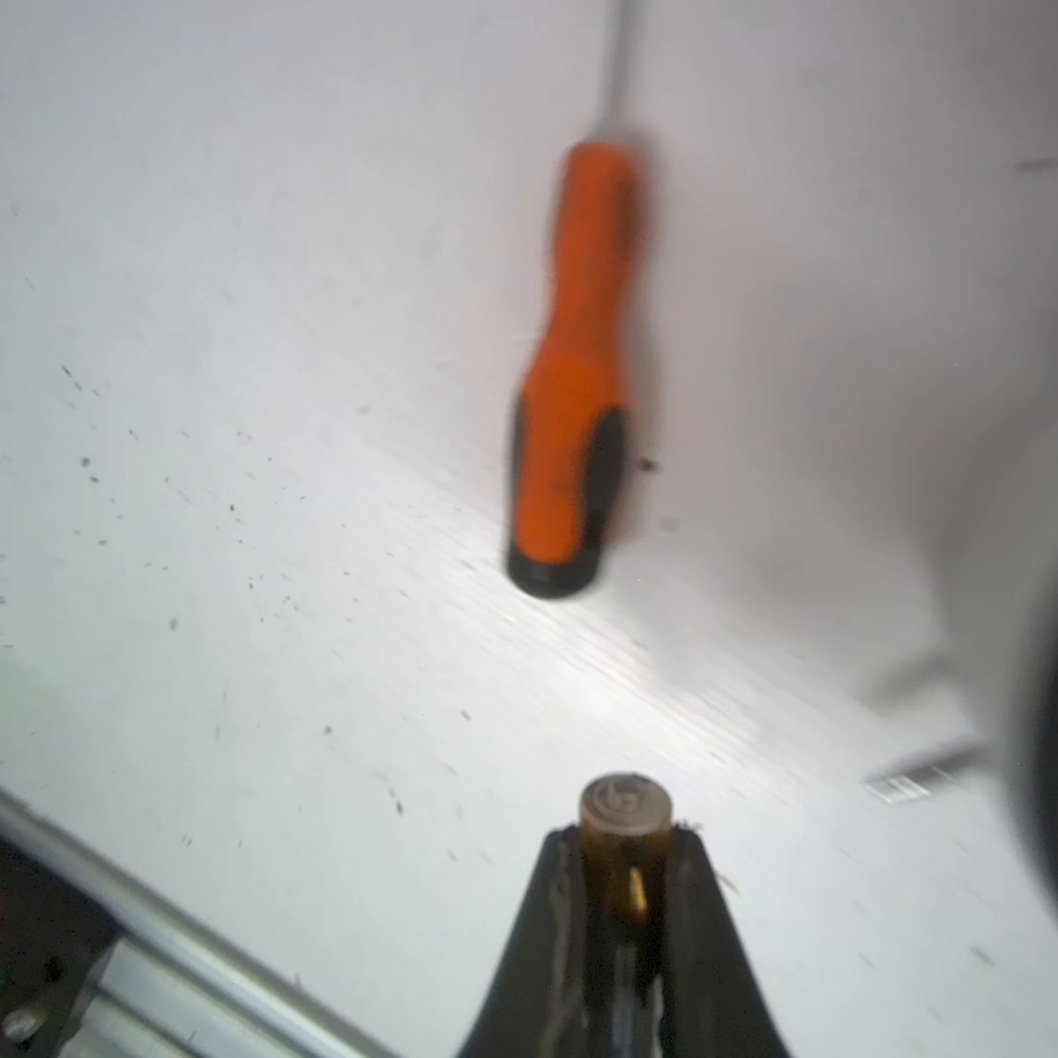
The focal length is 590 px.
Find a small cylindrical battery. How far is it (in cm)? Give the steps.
Pixel: (622, 805)
Edges: (582, 849), (668, 849)
Apparent size = 668 − 582 = 86 px
Physical size ≈ 1.1 cm
Distance = focal length × physical size / apparent size = 590 × 1.1 / 86 = 7.5 cm
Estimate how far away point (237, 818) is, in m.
0.182
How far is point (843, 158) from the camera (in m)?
0.122
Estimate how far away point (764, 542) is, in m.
0.141
